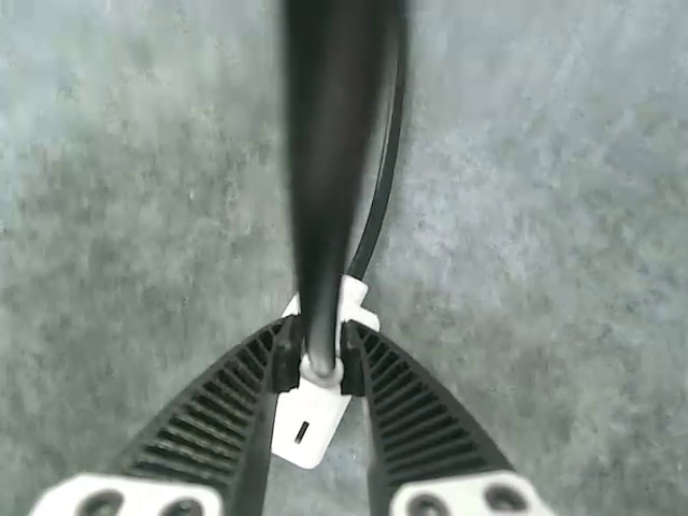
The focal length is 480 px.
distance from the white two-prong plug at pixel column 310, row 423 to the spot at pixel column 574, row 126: 134 millimetres
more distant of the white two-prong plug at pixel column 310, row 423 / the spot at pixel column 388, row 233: the spot at pixel column 388, row 233
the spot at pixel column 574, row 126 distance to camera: 171 millimetres
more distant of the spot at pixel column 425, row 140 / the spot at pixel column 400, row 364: the spot at pixel column 425, row 140
